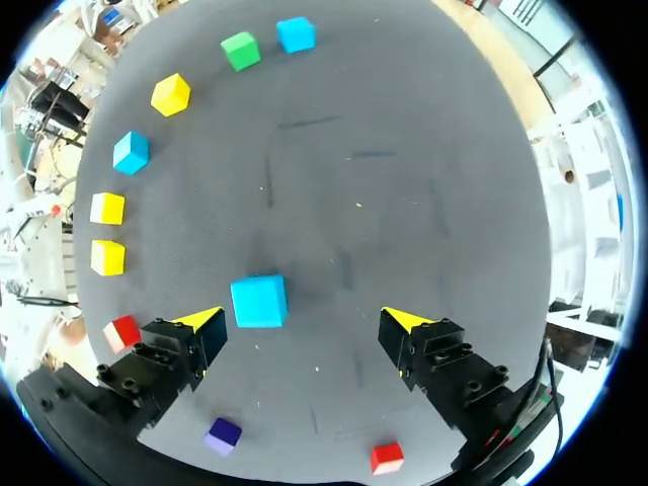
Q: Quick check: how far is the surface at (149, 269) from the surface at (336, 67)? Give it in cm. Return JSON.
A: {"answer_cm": 26.6}
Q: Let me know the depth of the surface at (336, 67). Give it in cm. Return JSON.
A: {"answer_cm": 16.0}
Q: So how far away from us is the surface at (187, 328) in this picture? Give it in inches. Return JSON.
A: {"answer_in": 2.8}
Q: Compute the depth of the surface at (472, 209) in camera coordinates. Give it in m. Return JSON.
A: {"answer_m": 0.148}
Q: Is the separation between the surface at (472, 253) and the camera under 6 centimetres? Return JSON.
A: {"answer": false}
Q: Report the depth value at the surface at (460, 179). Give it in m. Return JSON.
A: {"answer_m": 0.149}
